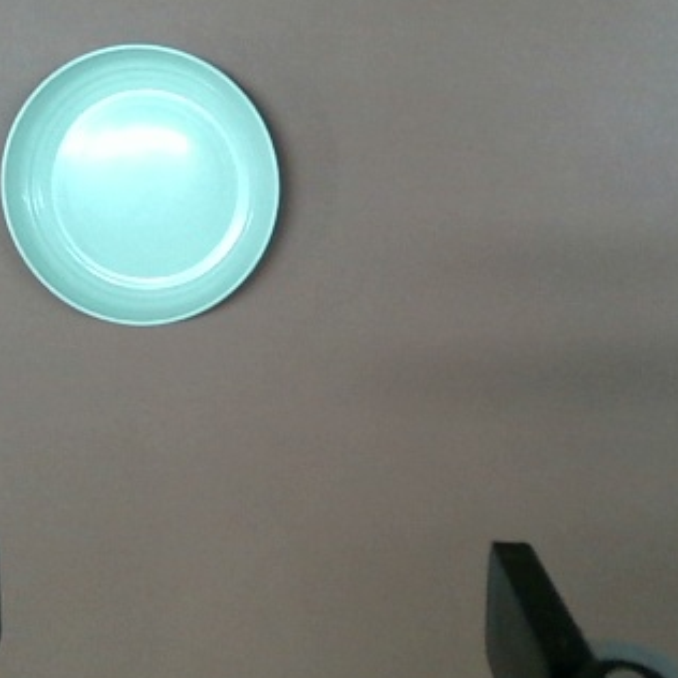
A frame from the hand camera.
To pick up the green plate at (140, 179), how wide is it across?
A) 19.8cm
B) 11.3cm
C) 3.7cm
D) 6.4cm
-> A)
